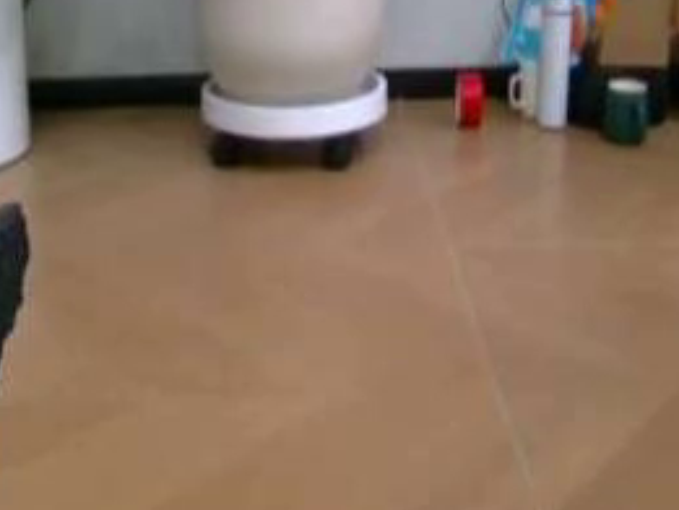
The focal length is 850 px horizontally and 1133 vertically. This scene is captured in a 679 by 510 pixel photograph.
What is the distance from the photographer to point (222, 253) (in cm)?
132.8

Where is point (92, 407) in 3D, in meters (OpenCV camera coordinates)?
(-0.288, 0.132, 0.963)

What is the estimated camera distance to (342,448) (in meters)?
0.898

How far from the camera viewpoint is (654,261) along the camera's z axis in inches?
50.35

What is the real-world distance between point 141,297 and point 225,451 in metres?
0.364

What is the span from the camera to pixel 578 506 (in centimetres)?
81.9

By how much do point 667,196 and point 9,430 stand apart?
1.141 metres

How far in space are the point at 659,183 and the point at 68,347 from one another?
1.073m

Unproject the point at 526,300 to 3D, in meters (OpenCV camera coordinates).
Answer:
(0.258, 0.047, 1.185)

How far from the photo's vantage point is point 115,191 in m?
1.591

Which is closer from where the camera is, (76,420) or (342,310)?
(76,420)

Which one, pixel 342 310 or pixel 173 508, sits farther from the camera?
pixel 342 310

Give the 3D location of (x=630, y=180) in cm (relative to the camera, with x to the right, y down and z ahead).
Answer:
(53.9, -10.4, 158.8)

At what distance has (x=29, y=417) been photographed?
950 millimetres

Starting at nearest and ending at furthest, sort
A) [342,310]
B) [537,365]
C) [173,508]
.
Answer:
[173,508], [537,365], [342,310]

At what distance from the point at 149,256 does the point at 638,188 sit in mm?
880

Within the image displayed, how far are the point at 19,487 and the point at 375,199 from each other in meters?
0.829

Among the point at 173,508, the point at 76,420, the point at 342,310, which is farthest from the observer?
the point at 342,310

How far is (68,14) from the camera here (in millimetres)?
2081

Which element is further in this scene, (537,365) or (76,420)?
(537,365)

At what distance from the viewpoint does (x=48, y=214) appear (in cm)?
148.8

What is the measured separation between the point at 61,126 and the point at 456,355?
127.1 centimetres

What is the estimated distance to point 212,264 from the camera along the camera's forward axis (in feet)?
4.273
